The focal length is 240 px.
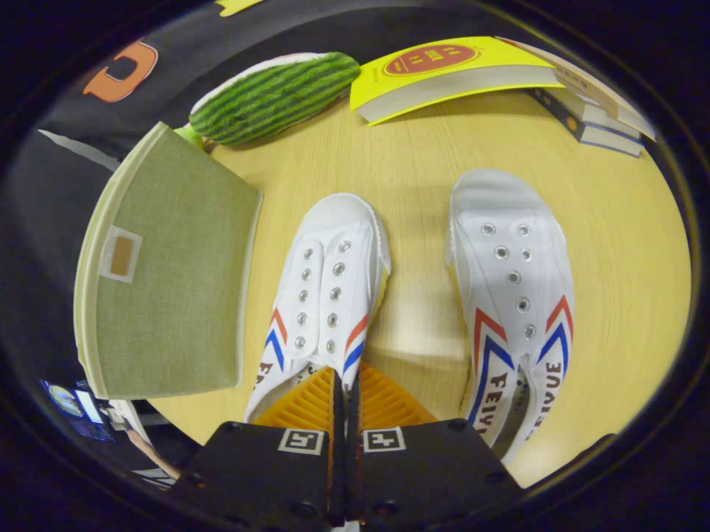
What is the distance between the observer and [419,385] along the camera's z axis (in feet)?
0.503

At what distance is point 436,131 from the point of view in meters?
0.220

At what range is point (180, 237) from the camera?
0.169 m

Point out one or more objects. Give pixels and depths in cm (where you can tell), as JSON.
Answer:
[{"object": "yellow book", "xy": [447, 74]}, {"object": "wooden table", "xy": [617, 296]}, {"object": "storage box", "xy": [174, 273], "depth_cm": 16.2}, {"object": "watermelon-patterned cushion", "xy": [276, 97], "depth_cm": 21.4}]

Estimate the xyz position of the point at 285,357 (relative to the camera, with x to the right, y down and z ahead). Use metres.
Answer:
(-0.042, 0.066, 0.133)

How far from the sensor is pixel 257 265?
0.242 m

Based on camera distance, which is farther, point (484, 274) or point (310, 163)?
point (310, 163)

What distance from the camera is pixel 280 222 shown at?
0.811 feet

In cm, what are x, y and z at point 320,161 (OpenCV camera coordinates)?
(-4.0, -14.4, 25.9)

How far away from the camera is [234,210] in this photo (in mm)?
232

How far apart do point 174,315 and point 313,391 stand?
0.488ft

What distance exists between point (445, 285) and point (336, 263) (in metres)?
0.086

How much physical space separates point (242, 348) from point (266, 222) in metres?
0.164

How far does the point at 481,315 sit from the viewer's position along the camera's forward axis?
117mm

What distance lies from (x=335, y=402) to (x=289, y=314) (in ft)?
0.250

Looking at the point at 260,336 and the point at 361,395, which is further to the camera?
the point at 260,336

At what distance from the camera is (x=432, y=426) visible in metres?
0.061

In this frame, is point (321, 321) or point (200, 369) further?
point (200, 369)
